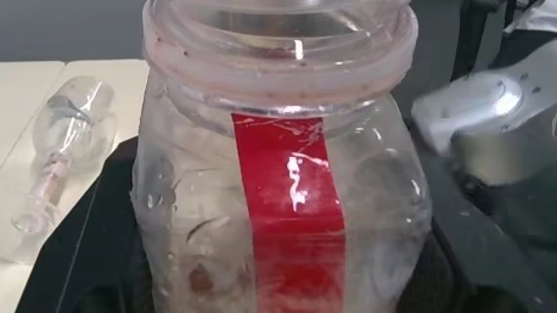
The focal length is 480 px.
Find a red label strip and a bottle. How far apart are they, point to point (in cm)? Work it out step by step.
Red label strip: pixel (296, 214), depth: about 5.9 cm
Bottle: pixel (271, 129), depth: about 6.4 cm
Offset across the image: about 1.1 cm
Depth offset = 6.4 - 5.9 = 0.5 cm
Distance = sqrt(offset across the image^2 + depth offset^2) = sqrt(1.1^2 + 0.5^2) = 1.2 cm
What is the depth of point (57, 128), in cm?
39.5
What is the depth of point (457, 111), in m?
0.28
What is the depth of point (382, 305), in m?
0.07
